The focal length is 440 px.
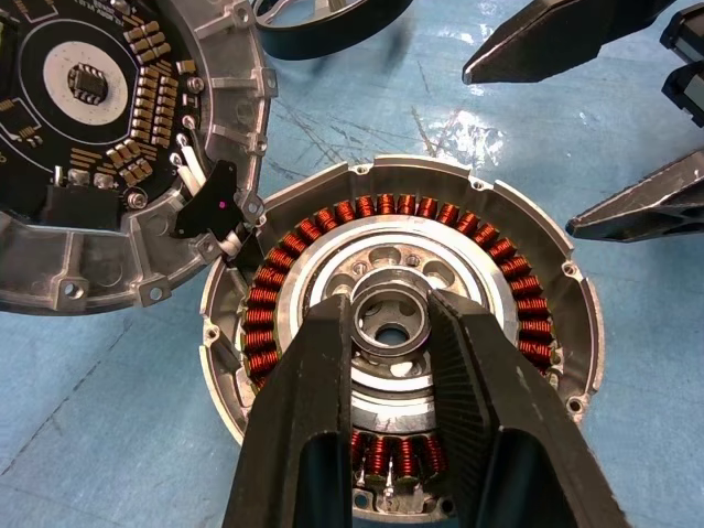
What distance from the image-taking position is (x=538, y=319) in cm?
10.9

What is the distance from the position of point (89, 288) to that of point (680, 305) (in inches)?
6.66

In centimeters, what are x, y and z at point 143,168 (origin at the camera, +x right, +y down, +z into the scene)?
(-4.8, -2.2, 9.9)

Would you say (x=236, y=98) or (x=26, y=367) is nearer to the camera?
(x=236, y=98)

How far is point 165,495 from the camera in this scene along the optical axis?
11.9 centimetres

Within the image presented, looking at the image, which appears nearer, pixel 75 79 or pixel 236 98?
pixel 75 79

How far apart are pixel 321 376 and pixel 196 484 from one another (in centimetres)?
7.6

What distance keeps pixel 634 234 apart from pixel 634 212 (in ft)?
0.036

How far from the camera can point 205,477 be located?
4.74 inches

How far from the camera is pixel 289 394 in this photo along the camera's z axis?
0.068 meters

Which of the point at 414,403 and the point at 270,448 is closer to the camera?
the point at 270,448

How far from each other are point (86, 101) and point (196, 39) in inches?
1.18

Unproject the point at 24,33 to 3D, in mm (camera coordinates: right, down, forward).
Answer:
(-60, -42, 79)

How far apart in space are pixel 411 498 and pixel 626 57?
0.738 ft

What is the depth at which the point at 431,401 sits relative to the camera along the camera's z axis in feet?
0.315

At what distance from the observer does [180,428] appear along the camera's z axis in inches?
5.04

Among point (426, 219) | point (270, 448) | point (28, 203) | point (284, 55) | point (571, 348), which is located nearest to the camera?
point (270, 448)

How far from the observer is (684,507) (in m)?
0.111

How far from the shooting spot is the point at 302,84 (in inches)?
8.24

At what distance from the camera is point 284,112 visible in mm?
199

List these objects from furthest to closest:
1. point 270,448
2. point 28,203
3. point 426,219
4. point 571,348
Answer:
point 426,219
point 571,348
point 28,203
point 270,448

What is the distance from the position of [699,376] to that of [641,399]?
2.0 centimetres

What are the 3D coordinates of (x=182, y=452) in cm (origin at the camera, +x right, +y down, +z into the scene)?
(-4.9, 5.5, 12.4)
